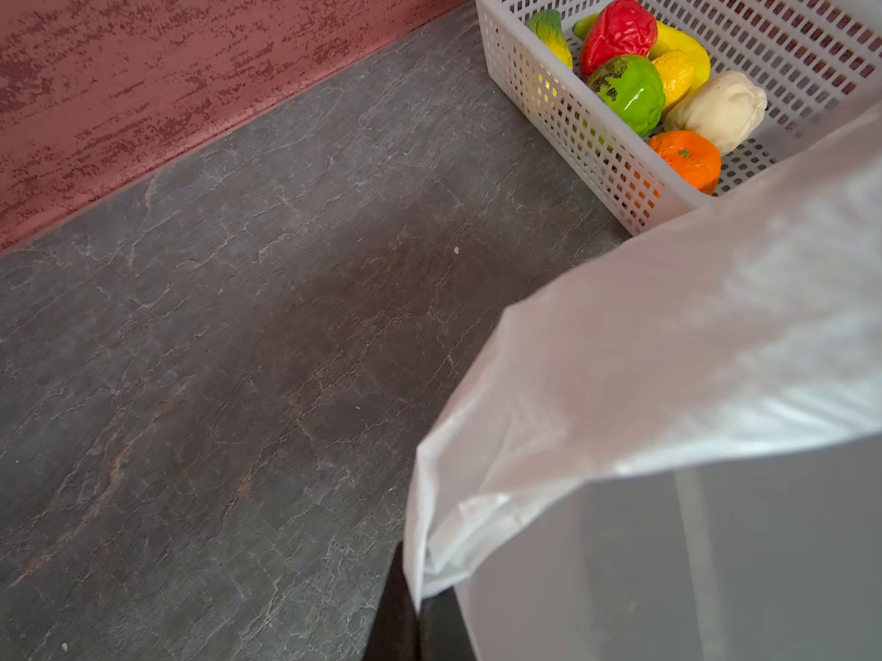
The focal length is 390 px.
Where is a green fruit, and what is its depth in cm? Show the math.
Location: (625, 82)
Edge pixels: (607, 61), (661, 115)
Size in pixels = √((661 − 607)² + (115 − 61)²) = 76 px
True size ≈ 6.7 cm
Depth = focal length × true size ÷ size in pixels = 390 × 6.7 ÷ 76 = 34.4 cm
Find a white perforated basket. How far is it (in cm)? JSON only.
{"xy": [827, 55], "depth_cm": 34.7}
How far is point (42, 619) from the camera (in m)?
0.29
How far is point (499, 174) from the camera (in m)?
0.41
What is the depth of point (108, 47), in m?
0.36
